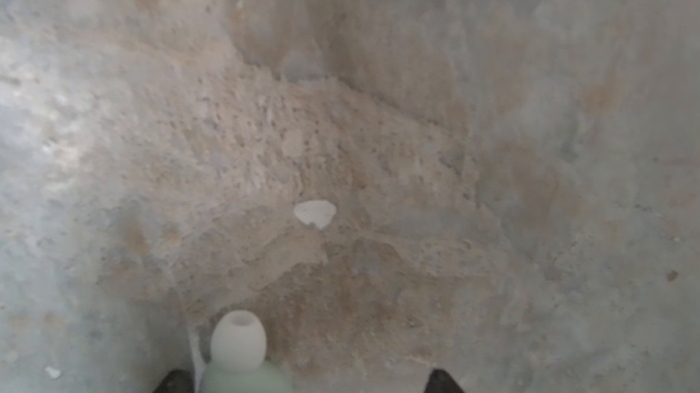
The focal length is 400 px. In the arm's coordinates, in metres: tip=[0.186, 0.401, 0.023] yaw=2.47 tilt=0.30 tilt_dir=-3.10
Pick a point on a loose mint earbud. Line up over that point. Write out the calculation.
Loose mint earbud: at (243, 392)
Where the gripper would land: (297, 363)
Offset right in the image ≈ -0.014 m
Offset up in the image ≈ 0.000 m
Image right, in the arm's axes = (cos(yaw), sin(yaw)) = (cos(2.47), sin(2.47)) = (-0.783, 0.622)
Image up, in the arm's axes = (-sin(yaw), cos(yaw)) = (-0.622, -0.783)
Move = offset right · image right + offset up · image up = -0.014 · (-0.783, 0.622) + 0.000 · (-0.622, -0.783) = (0.011, -0.009) m
Goal = tip + move = (0.186, 0.401) + (0.011, -0.009) = (0.197, 0.392) m
Length of the move = √(0.011² + (-0.009)²) = 0.014 m
Already lined up (within 0.02 m)? 0.014 < 0.02, so yes
